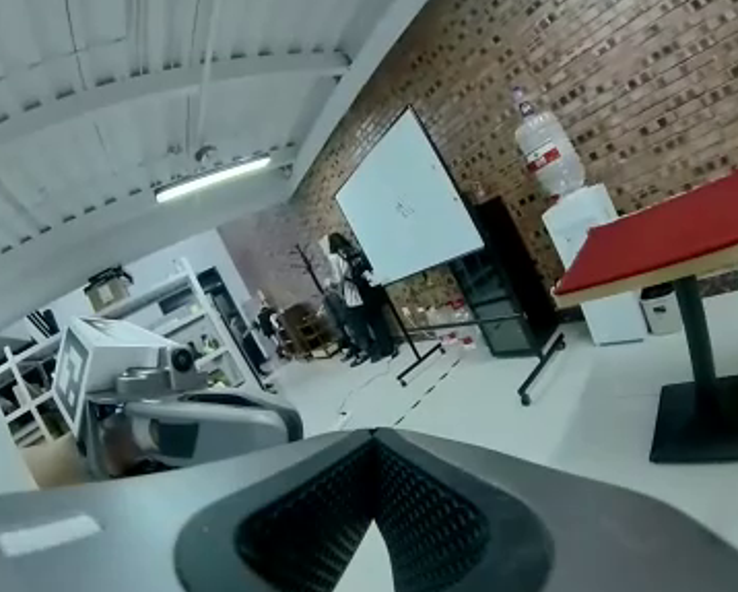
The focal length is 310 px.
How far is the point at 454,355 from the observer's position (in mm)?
2603

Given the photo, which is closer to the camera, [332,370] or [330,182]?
[330,182]

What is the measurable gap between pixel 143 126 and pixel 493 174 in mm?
2753

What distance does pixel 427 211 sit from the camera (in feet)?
5.94

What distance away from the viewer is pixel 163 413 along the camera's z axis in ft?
0.56

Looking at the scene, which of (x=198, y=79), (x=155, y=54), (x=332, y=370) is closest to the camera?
(x=155, y=54)

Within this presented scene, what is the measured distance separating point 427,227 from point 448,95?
39.42 inches

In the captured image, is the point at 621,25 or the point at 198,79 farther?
the point at 198,79

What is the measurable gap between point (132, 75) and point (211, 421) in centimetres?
253.1

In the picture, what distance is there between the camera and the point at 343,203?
249.7 centimetres

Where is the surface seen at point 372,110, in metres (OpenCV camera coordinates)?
(0.019, -1.631, 2.482)

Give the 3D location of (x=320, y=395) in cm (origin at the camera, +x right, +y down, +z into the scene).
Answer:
(-54.0, 110.3, 339.2)

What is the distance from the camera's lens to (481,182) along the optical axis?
81.61 inches

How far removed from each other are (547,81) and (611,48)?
404 millimetres

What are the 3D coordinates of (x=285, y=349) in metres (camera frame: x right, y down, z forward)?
(-1.399, 0.904, 5.136)

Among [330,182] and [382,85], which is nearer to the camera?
[382,85]

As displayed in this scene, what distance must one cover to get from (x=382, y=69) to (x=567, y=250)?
2.01 metres

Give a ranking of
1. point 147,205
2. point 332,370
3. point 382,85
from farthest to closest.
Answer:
1. point 332,370
2. point 147,205
3. point 382,85

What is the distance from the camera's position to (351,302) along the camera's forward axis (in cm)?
354.5

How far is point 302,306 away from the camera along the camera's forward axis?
4961 mm

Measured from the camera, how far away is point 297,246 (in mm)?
4228

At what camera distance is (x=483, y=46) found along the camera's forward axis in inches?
60.91

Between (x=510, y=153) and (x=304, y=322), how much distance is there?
394.8cm
